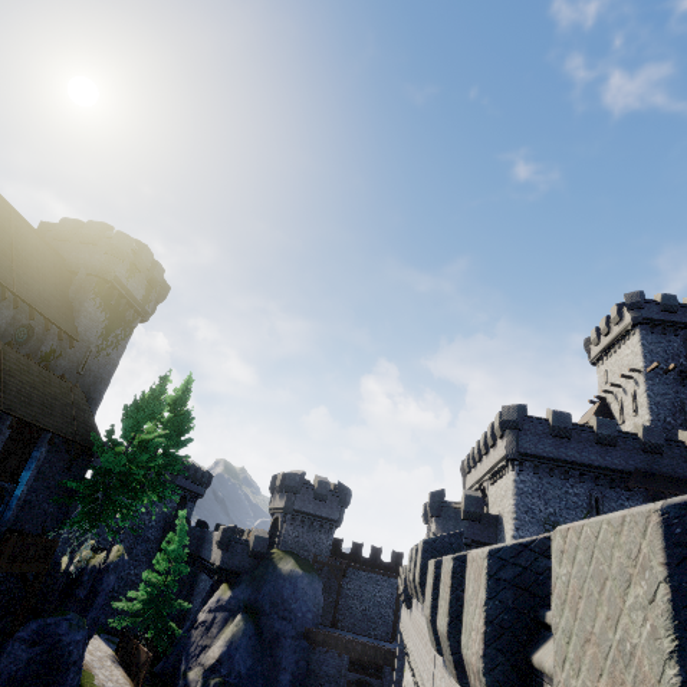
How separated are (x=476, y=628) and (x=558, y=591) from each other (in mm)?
3192

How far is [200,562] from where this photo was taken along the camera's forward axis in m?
50.0

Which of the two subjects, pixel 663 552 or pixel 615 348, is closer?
pixel 663 552

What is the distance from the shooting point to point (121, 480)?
88.8 feet

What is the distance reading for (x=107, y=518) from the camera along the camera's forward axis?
25447mm

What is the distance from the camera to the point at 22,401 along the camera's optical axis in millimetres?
22906

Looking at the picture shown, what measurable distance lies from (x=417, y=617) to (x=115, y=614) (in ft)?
138

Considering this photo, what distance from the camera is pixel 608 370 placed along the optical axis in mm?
49011

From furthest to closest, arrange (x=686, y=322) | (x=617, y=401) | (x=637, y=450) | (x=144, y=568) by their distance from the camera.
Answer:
(x=144, y=568) > (x=617, y=401) > (x=686, y=322) > (x=637, y=450)

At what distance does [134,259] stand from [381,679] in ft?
118

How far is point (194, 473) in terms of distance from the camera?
5836 centimetres

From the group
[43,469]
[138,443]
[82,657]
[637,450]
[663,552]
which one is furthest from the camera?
[637,450]

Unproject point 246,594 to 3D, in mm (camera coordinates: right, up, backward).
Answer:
(-7944, -20263, -38675)

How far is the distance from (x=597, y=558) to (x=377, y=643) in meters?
42.1

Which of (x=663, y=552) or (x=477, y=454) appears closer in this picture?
(x=663, y=552)

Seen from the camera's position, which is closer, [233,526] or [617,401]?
[233,526]

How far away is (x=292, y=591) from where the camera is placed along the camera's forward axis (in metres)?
38.9

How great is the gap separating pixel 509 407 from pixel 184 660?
101 feet

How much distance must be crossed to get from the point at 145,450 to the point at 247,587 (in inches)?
725

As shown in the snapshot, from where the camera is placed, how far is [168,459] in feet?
102

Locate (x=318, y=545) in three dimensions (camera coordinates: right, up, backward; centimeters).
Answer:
(-241, -1876, -4440)

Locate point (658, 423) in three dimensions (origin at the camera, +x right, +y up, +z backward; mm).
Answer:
(26469, -6553, -39782)

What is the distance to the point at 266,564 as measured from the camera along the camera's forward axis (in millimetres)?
40900
